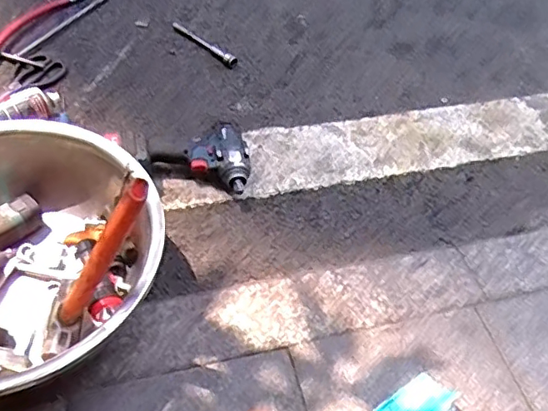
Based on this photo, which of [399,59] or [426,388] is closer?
[426,388]

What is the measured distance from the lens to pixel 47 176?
901 millimetres

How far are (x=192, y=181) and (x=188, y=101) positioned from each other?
0.205 metres

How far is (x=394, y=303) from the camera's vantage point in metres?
0.859

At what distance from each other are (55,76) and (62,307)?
56.5 cm

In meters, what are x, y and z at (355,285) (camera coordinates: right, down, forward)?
(0.126, 0.124, 0.876)

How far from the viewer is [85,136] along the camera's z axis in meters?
0.839

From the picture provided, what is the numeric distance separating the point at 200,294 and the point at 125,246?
0.132 m

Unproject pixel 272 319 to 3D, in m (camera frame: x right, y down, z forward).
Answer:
(-0.002, 0.166, 0.829)

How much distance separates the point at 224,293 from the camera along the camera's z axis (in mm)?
856

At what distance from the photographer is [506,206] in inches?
39.02

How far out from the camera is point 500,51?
49.57 inches

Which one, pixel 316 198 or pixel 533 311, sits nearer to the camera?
pixel 533 311

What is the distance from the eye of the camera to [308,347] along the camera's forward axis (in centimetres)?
80.6

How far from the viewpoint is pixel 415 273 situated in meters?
0.900

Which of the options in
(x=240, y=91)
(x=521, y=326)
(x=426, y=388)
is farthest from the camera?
(x=240, y=91)

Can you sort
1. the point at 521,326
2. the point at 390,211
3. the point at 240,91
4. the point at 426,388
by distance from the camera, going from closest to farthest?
the point at 426,388, the point at 521,326, the point at 390,211, the point at 240,91

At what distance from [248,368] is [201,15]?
2.772 feet

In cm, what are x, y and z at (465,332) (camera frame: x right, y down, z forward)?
(28.3, 18.8, 83.8)

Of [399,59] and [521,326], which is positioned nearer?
[521,326]

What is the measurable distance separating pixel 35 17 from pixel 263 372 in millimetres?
908

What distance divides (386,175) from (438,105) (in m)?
0.234

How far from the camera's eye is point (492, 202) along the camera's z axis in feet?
3.274
